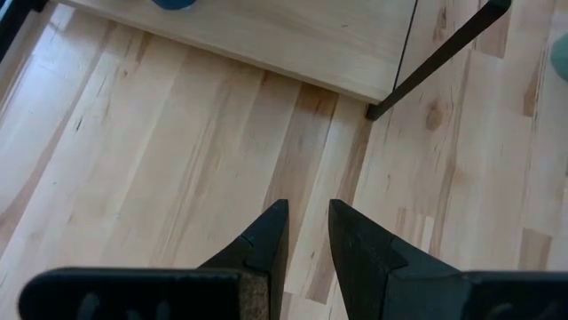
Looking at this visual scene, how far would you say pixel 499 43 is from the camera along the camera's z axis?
34.4cm

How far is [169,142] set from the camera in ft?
0.987

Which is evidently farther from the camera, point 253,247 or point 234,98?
point 234,98

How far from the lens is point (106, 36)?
1.051 feet

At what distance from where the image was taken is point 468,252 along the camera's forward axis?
0.962 feet

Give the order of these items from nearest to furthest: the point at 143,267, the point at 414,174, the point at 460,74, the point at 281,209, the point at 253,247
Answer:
the point at 253,247, the point at 281,209, the point at 143,267, the point at 414,174, the point at 460,74

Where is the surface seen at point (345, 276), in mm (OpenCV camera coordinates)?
(18, 34, 86)

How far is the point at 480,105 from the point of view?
326 mm

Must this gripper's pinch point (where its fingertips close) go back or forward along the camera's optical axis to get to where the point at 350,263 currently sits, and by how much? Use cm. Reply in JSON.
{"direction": "back", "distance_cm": 2.9}

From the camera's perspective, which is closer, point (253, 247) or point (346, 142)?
point (253, 247)

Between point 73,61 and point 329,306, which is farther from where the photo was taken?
point 73,61

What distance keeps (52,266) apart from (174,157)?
0.151 m

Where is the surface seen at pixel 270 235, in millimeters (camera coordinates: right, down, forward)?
(-4, 19, 75)

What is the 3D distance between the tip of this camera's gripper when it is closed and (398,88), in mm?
175

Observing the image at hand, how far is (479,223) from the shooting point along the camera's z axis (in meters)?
0.300

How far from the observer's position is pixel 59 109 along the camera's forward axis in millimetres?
301

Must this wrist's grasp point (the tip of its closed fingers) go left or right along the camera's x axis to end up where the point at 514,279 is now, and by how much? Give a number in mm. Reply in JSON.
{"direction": "right", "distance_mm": 19}

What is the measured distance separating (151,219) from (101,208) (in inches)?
2.01

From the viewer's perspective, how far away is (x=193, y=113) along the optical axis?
308mm

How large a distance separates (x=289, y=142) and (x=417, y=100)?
0.505 ft

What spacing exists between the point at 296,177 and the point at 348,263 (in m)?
0.218

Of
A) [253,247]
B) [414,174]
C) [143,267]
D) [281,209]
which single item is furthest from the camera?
[414,174]

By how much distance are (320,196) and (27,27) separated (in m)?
0.373

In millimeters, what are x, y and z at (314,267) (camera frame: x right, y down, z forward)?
(28, 103, 283)

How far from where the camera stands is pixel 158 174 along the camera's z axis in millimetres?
294

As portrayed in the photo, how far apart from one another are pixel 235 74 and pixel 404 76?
19.2 centimetres

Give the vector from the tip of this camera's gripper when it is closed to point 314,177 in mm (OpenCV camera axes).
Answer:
(20, -4, 191)
